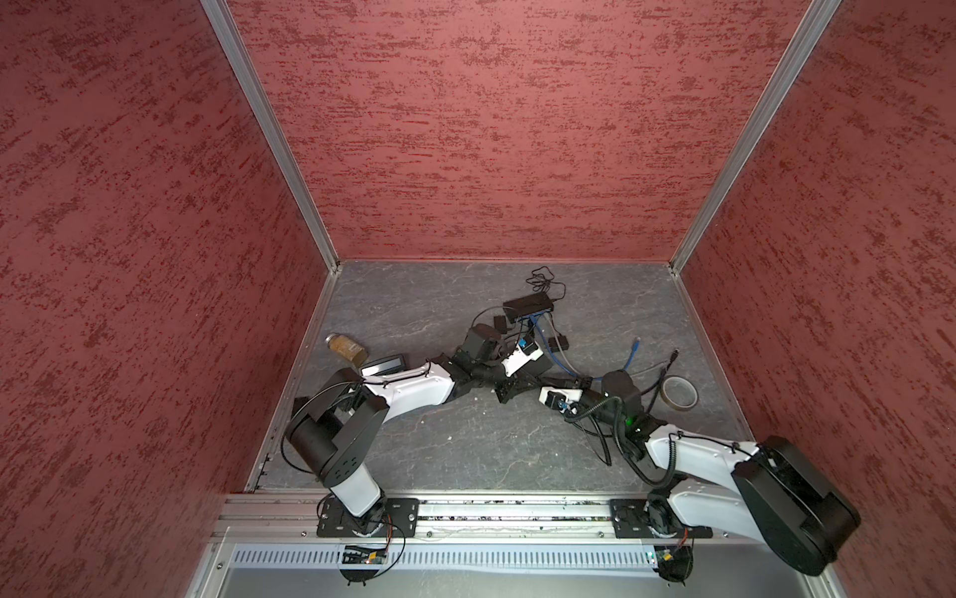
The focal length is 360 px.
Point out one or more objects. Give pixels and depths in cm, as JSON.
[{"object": "black power adapter with cable", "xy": [541, 278], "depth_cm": 119.2}, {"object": "glass jar with brown contents", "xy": [351, 352], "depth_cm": 95.5}]
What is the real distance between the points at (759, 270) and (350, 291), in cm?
115.9
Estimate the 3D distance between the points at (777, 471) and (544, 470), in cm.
45.7
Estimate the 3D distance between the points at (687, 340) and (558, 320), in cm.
37.9
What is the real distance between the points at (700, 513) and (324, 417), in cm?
60.8
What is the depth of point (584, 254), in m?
1.254
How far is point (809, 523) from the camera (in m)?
0.419
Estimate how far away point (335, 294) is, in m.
1.158
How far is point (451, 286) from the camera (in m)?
1.180
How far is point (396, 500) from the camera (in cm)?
77.1
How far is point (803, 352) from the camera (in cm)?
77.7
